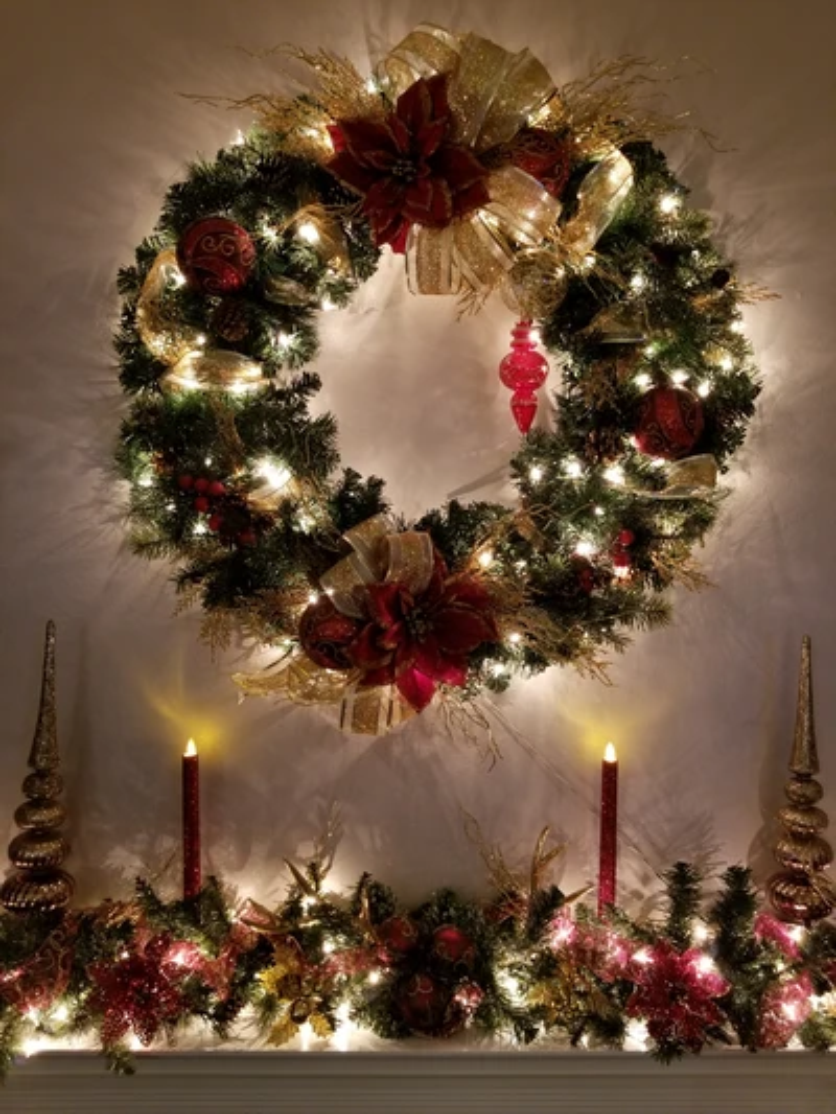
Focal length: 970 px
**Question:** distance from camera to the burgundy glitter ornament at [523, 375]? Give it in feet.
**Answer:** 4.1 feet.

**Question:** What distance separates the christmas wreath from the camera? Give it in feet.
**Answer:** 3.9 feet.

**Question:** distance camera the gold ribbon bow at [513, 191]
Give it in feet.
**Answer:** 3.8 feet.

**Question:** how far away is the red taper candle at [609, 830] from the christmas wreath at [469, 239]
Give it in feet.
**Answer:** 2.6 feet.

